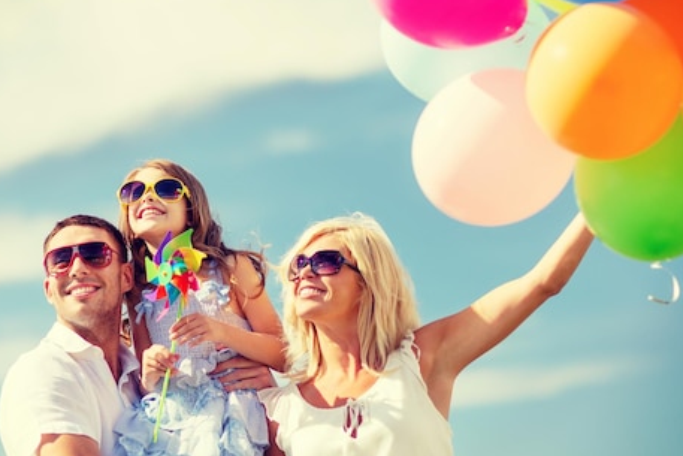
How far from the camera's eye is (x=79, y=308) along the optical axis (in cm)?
550

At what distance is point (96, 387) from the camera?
17.7 ft

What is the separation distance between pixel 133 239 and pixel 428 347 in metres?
1.49

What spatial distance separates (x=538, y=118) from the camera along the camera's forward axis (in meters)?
4.13

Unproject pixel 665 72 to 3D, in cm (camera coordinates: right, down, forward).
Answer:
(102, -49, 401)

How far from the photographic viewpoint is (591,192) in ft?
14.2

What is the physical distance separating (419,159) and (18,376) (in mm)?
2028

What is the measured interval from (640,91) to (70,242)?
2725 millimetres

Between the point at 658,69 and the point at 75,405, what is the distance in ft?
8.91

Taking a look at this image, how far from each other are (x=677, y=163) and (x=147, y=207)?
2.54 meters

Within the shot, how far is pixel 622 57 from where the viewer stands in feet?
12.9

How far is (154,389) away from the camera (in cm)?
546

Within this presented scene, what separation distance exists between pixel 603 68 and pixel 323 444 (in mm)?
2025

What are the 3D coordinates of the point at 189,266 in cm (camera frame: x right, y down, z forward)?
(-67, 17, 554)

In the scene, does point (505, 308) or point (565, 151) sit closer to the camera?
point (565, 151)

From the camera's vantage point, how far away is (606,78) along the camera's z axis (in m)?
3.95

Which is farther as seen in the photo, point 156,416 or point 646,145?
point 156,416

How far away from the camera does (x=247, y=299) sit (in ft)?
18.8

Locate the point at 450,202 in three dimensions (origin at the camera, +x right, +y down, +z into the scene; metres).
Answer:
(0.39, -0.09, 4.54)

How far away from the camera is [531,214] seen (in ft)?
14.9

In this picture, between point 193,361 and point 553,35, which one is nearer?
point 553,35
